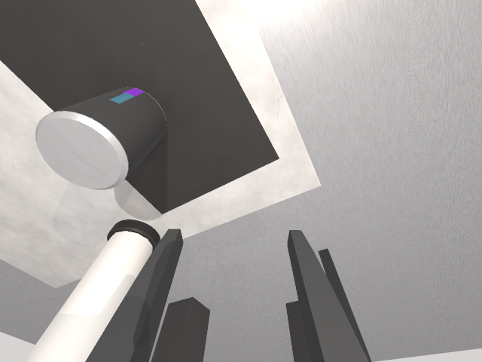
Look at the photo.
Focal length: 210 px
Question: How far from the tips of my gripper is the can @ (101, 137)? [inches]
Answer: 5.1 inches.

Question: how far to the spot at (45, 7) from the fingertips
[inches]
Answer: 11.5 inches.

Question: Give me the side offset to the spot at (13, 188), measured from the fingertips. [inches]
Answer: Left by 14.6 inches.

